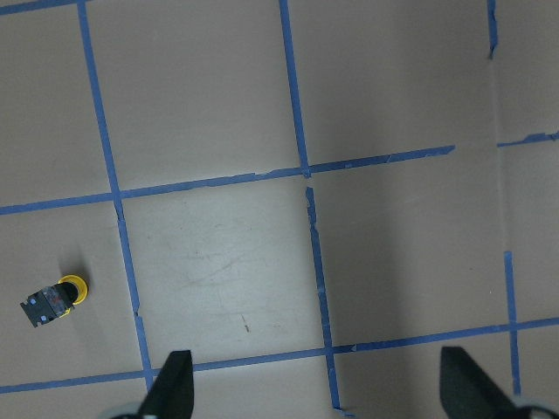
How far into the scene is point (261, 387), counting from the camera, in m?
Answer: Approx. 0.537 meters
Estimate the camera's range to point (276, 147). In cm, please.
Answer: Approx. 50.0 centimeters
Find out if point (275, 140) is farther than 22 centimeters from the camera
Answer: Yep
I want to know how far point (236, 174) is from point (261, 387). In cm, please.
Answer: Approx. 28.3 centimeters
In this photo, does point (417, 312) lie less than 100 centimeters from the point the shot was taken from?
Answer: Yep
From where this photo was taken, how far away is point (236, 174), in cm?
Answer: Approx. 50.4 centimeters
